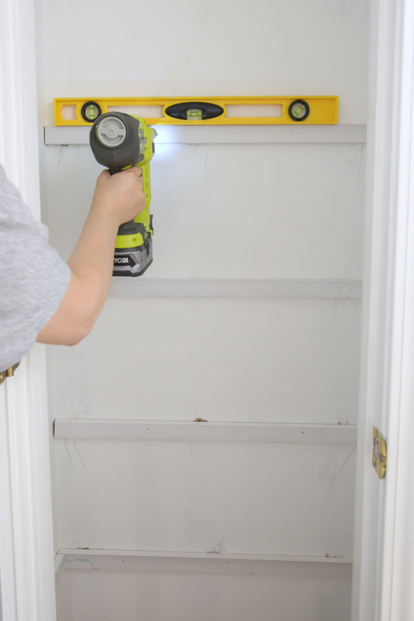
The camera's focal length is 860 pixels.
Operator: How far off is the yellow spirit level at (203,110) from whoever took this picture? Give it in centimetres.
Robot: 183.8cm
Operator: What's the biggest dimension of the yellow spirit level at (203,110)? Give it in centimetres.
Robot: 60.5cm
